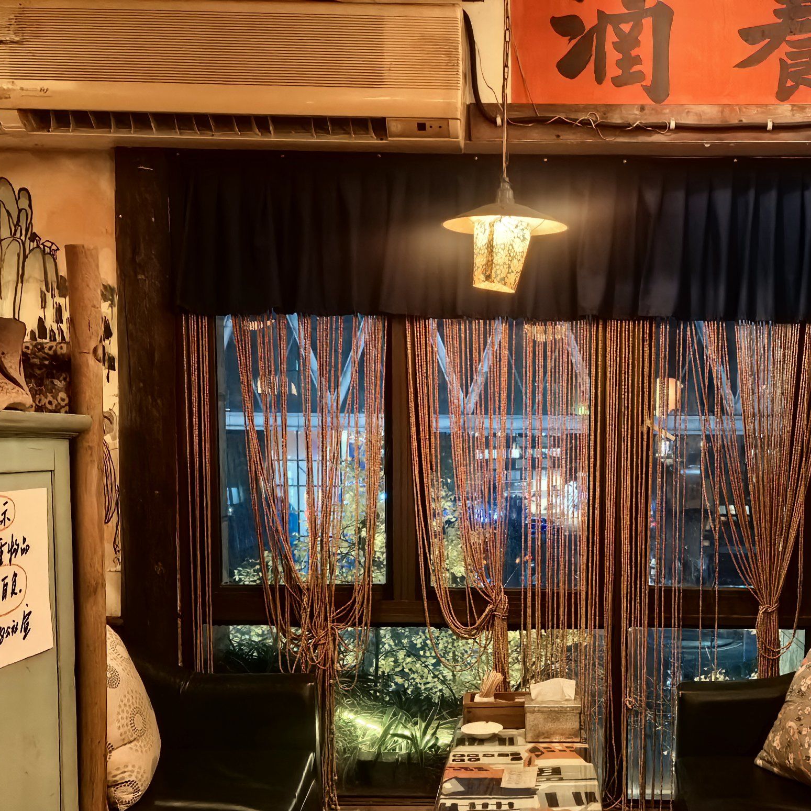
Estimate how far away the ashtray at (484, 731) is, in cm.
328.9
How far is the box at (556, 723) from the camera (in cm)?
332.0
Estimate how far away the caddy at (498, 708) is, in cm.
344.7
